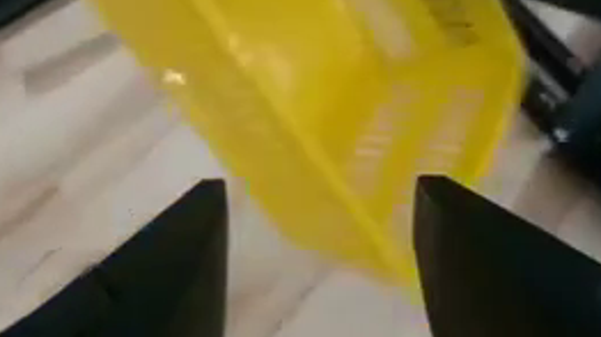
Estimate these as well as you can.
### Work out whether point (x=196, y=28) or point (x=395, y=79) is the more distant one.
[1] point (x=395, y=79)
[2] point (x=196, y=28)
[1] point (x=395, y=79)

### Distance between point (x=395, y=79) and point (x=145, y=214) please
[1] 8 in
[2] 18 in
[1] 8 in

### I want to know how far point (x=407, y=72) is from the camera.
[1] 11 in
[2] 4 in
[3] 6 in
[1] 11 in

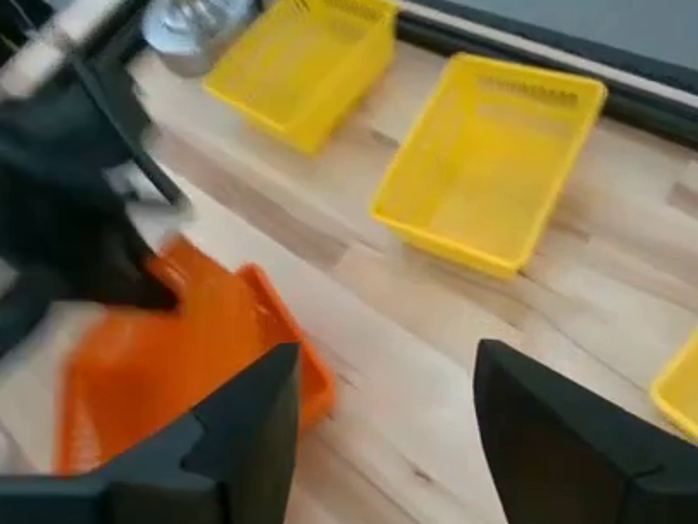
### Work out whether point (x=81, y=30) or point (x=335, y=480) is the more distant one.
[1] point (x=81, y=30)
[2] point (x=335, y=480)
[1] point (x=81, y=30)

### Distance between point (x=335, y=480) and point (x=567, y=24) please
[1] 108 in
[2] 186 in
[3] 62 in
[3] 62 in

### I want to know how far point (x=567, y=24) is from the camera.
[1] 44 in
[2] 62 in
[2] 62 in

